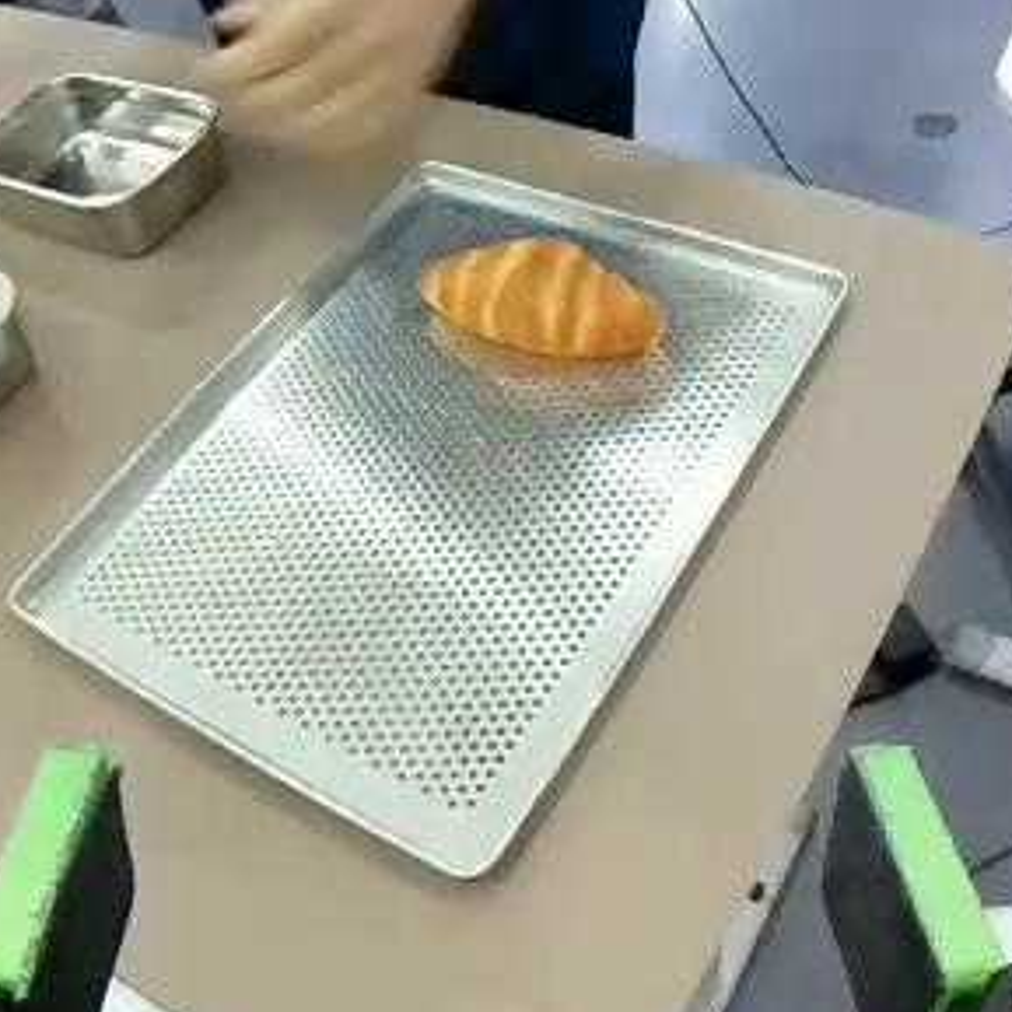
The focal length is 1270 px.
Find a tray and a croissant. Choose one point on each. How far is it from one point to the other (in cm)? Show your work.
Tray: at (386, 558), depth ≈ 64.1 cm
Croissant: at (527, 295), depth ≈ 69.5 cm
Difference across the image ≈ 15.6 cm
Depth difference = 69.5 − 64.1 = 5.4 cm
Straight-line distance = √(difference across the image² + depth difference²) = √(15.6² + 5.4²) = 16.5 cm
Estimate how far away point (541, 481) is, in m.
0.661
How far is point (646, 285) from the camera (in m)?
0.746
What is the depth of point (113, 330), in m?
0.797
